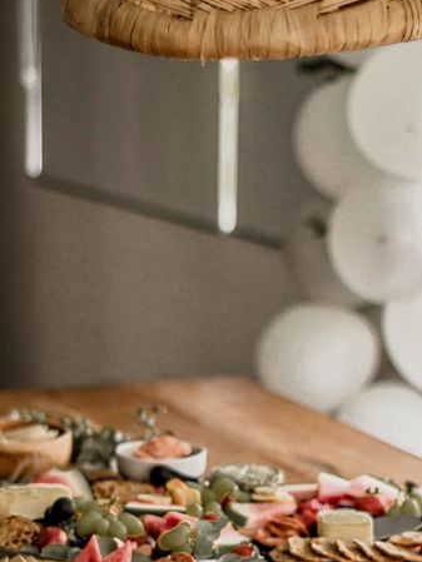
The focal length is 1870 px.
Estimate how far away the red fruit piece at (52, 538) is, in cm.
197.9
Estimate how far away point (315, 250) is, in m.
3.39
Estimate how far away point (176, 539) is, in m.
1.94
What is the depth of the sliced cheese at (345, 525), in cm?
200.9
